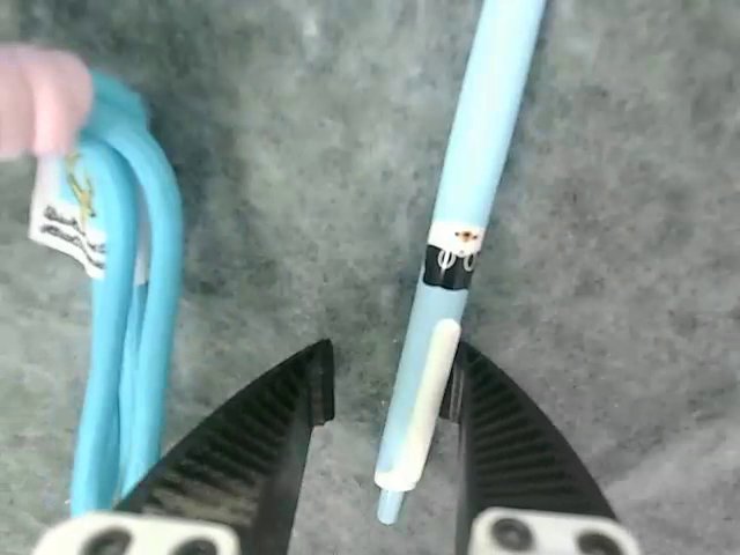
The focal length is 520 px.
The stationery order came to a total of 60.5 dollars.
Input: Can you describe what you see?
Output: A light blue pen lies between two black gripper fingers on a mottled grey surface, with a looped blue cord and a white tag to its left.
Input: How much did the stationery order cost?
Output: 60.5 dollars
Input: What distance is there between the light blue pen at [474, 174] and the white tag at [67, 213]? Round it.
Output: roughly 8 centimeters
Input: The white tag at [67, 213] is how far from the camera? Round it.
Output: roughly 11 centimeters
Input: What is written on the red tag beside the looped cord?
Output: The tag beside the cord is white, not red, and I can't read its dark markings clearly.
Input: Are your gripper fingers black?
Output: Yes, my gripper fingers are black.
